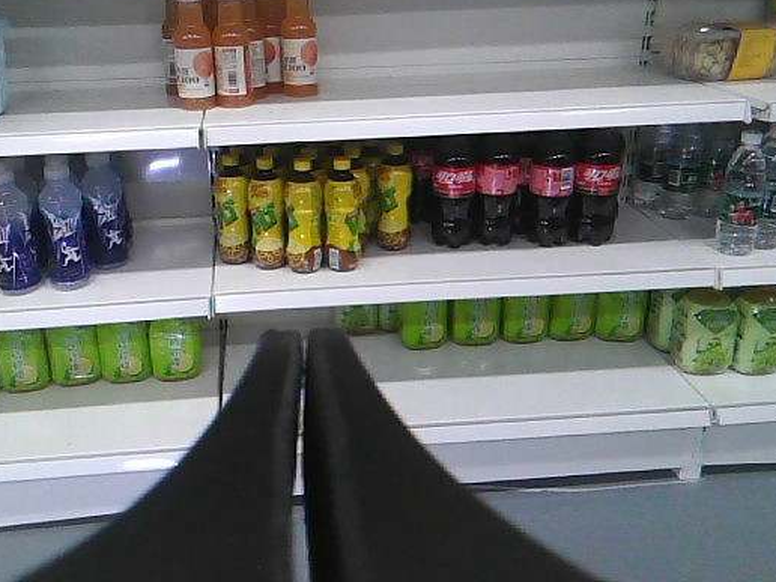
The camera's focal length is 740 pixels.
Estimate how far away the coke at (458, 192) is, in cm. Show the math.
Physical span ≈ 7.5 cm
Endpoints: (433, 192), (474, 192)
Span in the image = 474 - 433 = 41 px
Distance = focal length · physical span / span in the image = 740 · 7.5 / 41 = 135.4 cm
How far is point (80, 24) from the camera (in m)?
1.431
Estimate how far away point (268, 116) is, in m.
1.208
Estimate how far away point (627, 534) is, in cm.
130.0
